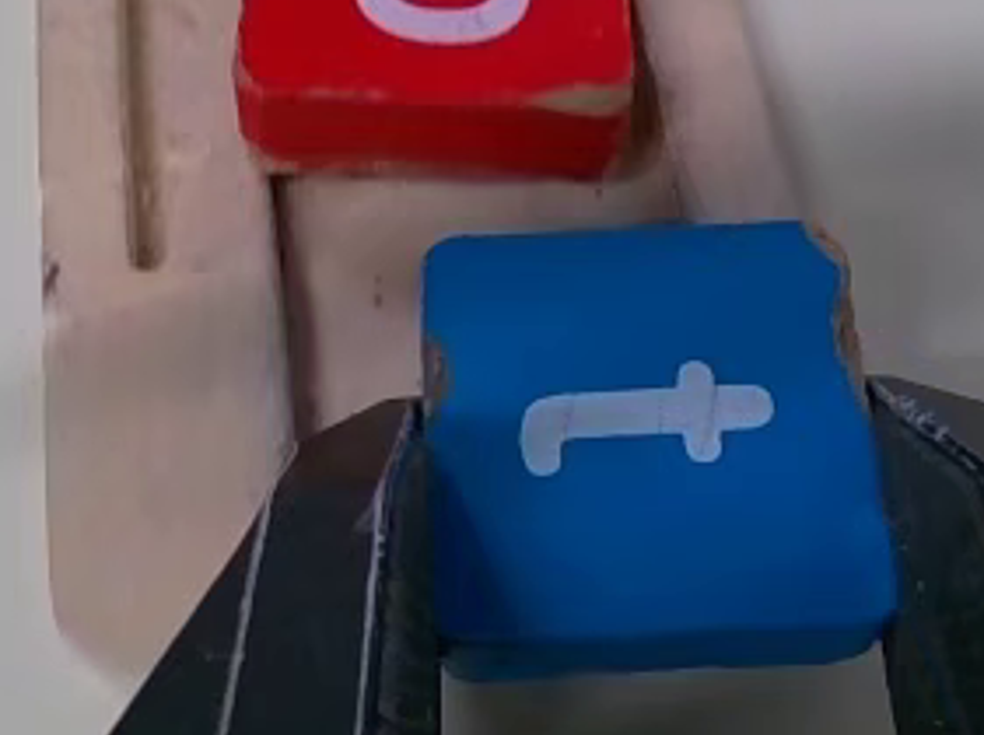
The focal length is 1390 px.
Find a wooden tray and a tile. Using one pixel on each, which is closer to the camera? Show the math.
Wooden tray: pixel (225, 306), depth ≈ 11.5 cm
Tile: pixel (646, 418), depth ≈ 9.3 cm
Depths: 9.3 < 11.5
Answer: tile
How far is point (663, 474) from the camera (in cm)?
9.1
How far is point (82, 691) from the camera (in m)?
0.105
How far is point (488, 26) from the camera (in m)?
0.116
